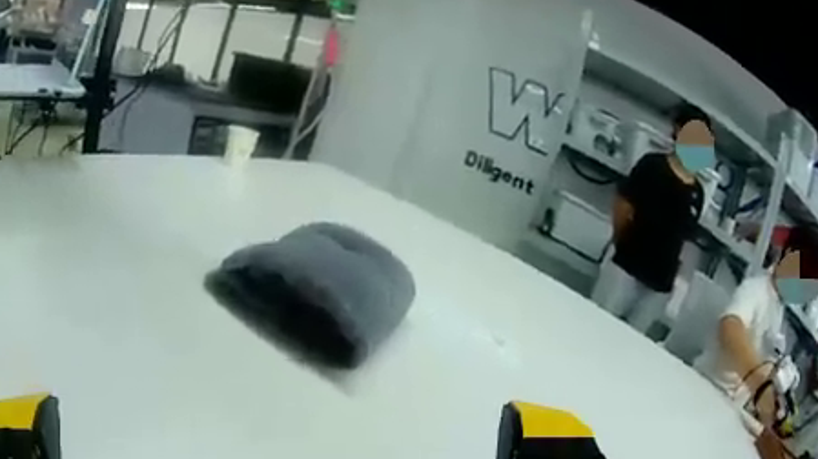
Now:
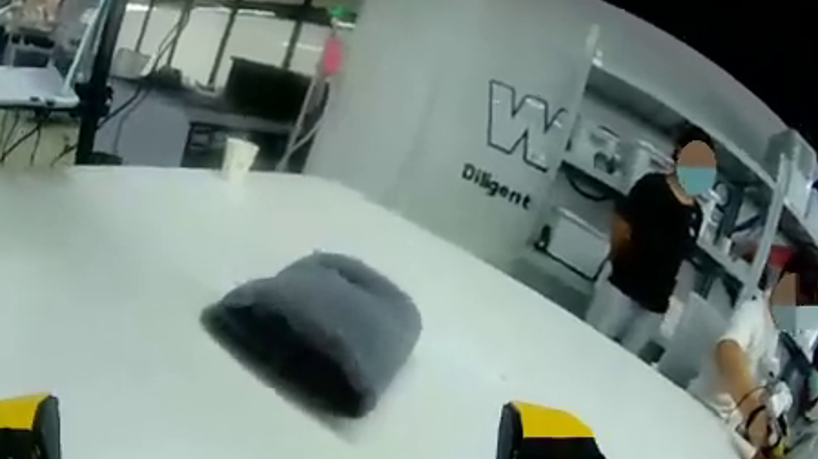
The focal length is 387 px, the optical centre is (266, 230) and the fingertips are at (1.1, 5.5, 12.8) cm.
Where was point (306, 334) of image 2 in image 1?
[298, 287]
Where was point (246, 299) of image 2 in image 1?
[244, 261]
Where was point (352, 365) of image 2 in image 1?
[343, 315]
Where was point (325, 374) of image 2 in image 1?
[319, 326]
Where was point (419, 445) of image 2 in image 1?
[414, 399]
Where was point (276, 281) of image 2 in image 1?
[273, 246]
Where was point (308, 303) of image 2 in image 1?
[302, 261]
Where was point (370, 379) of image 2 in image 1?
[362, 330]
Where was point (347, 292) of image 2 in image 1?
[340, 254]
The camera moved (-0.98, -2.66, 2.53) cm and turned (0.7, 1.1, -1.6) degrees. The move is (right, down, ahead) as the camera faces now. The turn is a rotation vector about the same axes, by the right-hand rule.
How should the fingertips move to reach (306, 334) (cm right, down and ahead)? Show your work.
Match in image 1: (298, 287)
Lens distortion: small
Without the rotation = (298, 287) rotated by (-0.7, -1.1, 1.6) degrees = (289, 293)
Shift in y = 293 - 334 = -41 px
Pixels from centre = 293 - 230 = 63 px
Depth = (focal length * move down - pixels from centre * move ahead) / shift = (387 * (-2.66) - 63 * 2.53) / (-41) = (-1029.42 - 159.39) / (-41) = -1188.81 / (-41) = 29.0 cm
Right of the camera ≈ 3.1 cm
Down from the camera ≈ 8.0 cm
From the fingertips = (right, down, depth) - fingertips = (3.1, 8.0, 29.0) - (1.1, 5.5, 12.8) = (2.0, 2.5, 16.2) cm
Between the fingers? no
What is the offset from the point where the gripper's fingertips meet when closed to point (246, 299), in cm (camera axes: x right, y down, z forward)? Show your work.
Match in image 1: (244, 261)
Lens distortion: small
Without the rotation = (244, 261) rotated by (-0.7, -1.1, 1.6) degrees = (236, 265)
Shift in y = 265 - 299 = -34 px
Pixels from centre = 265 - 230 = 35 px
Depth = (focal length * move down - pixels from centre * move ahead) / shift = (387 * (-2.66) - 35 * 2.53) / (-34) = (-1029.42 - 88.55) / (-34) = -1117.97 / (-34) = 32.9 cm
Right of the camera = (x - centre x) * depth / focal length = (246 - 266) * 32.9 / 387 = -1.7 cm
Down from the camera = (y - centre y) * depth / focal length = (299 - 230) * 32.9 / 387 = 5.9 cm
From the fingertips = (right, down, depth) - fingertips = (-1.7, 5.9, 32.9) - (1.1, 5.5, 12.8) = (-2.8, 0.4, 20.1) cm
Between the fingers? no
